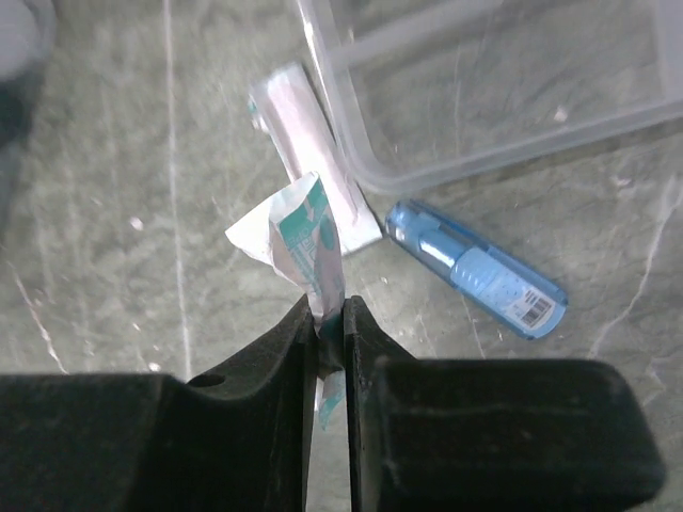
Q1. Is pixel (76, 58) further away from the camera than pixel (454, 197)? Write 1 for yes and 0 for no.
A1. 1

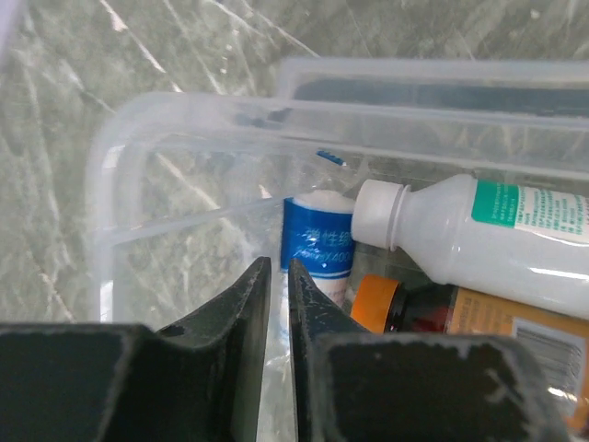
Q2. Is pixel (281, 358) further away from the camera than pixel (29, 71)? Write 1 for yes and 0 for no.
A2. 0

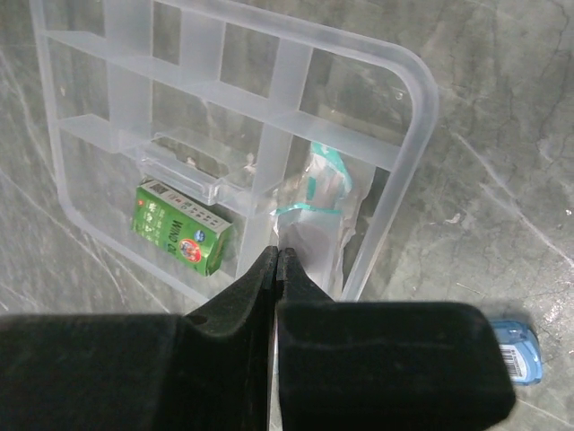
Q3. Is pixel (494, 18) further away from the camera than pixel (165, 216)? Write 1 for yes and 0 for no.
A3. 0

